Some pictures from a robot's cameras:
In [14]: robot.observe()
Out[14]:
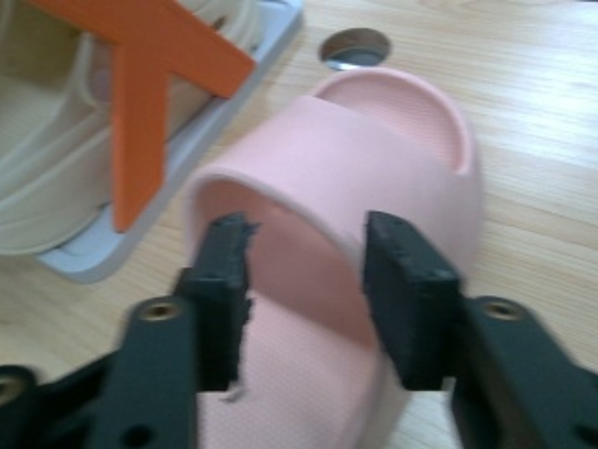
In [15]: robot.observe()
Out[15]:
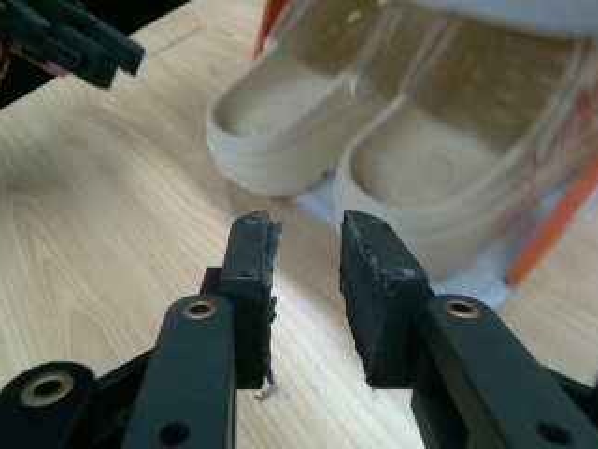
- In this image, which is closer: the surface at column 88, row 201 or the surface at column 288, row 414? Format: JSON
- {"result": "surface at column 288, row 414"}
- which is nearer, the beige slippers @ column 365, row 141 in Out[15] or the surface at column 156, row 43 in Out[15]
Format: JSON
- {"result": "beige slippers @ column 365, row 141 in Out[15]"}
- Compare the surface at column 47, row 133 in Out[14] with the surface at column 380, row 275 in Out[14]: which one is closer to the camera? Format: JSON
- {"result": "surface at column 380, row 275 in Out[14]"}
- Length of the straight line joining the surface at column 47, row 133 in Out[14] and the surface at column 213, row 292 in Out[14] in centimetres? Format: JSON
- {"result_cm": 15.7}
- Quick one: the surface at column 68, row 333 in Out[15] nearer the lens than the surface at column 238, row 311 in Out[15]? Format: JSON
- {"result": false}
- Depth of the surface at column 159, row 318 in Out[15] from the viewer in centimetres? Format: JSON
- {"result_cm": 25.0}
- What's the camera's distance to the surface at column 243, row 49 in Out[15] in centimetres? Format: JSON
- {"result_cm": 42.5}
